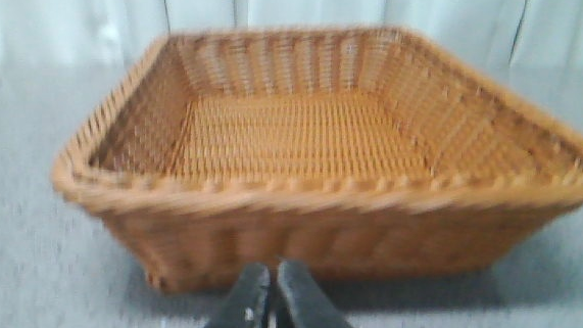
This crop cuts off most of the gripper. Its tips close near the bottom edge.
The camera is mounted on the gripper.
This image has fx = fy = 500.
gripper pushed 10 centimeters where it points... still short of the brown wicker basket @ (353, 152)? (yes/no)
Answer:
Yes.
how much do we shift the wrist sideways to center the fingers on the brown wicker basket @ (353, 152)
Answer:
Right 64 millimeters.
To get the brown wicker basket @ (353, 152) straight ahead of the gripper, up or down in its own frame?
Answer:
Down.
